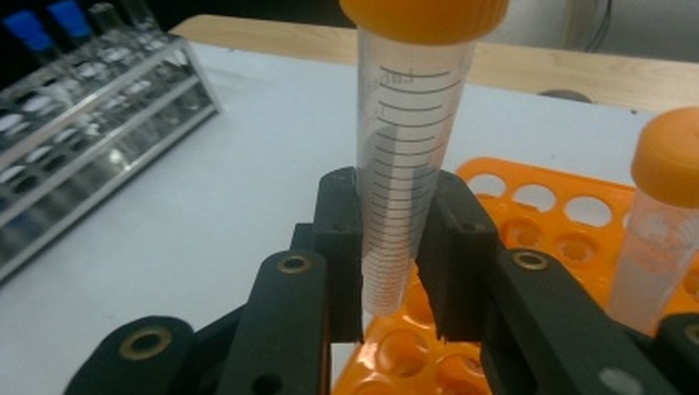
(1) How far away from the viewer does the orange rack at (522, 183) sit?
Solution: Approximately 18.8cm.
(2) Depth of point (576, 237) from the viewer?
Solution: Approximately 16.3cm.
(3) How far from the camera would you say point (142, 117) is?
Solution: Approximately 32.4cm.
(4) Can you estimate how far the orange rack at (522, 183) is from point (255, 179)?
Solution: Approximately 19.1cm.
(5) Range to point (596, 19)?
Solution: Approximately 135.7cm.
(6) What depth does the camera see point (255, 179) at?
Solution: Approximately 30.3cm.
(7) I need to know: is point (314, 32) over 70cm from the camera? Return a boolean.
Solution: False
